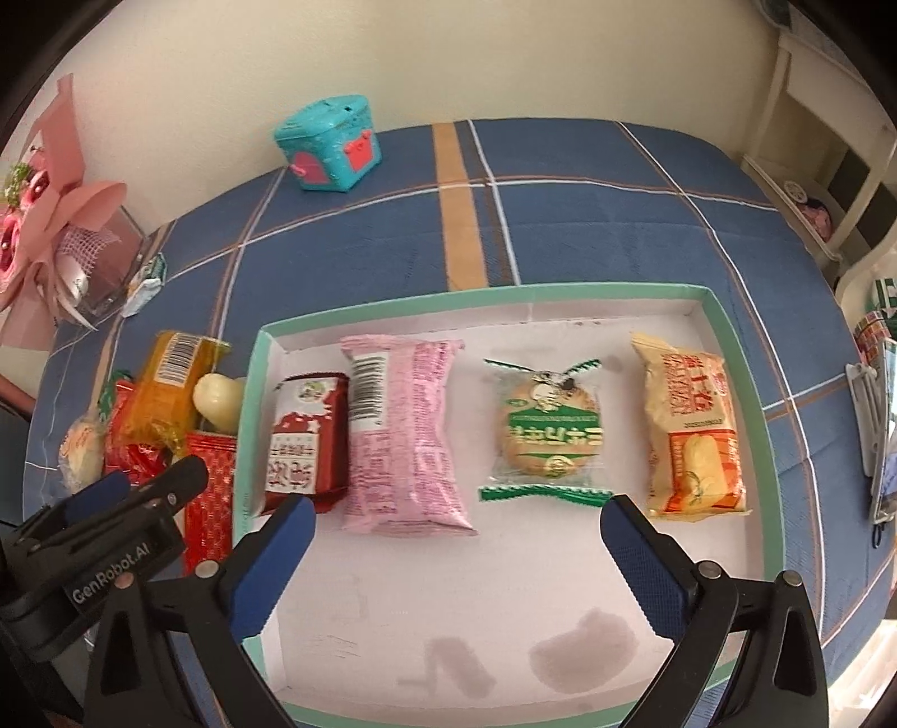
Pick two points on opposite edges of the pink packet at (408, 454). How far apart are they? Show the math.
Actual size ≈ 9.7 cm
Endpoints: (406, 338), (410, 535)
Size in the image = √((410 − 406)² + (535 − 338)²) = 197 px
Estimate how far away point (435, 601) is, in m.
0.151
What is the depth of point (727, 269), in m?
0.212
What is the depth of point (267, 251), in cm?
26.2
